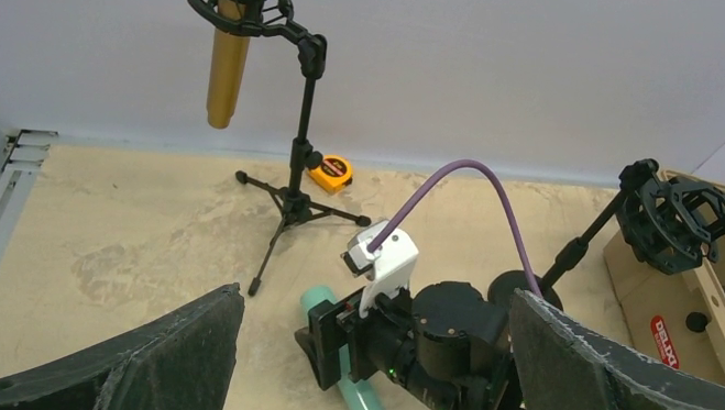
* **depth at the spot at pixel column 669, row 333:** 55.6 cm
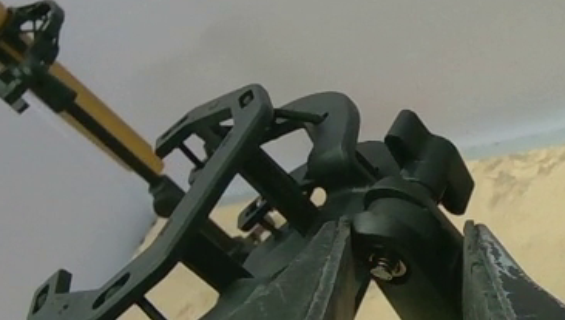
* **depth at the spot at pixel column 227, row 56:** 67.1 cm
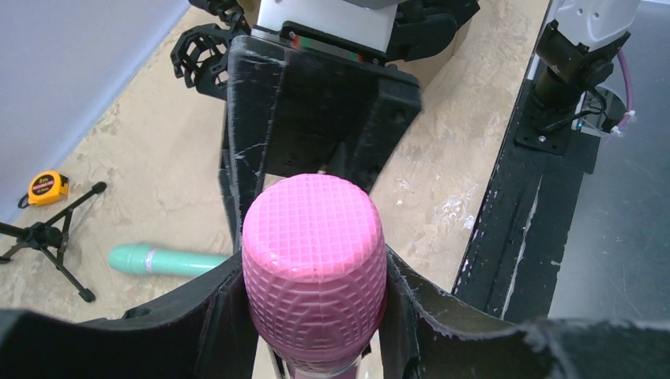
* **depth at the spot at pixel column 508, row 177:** 49.3 cm
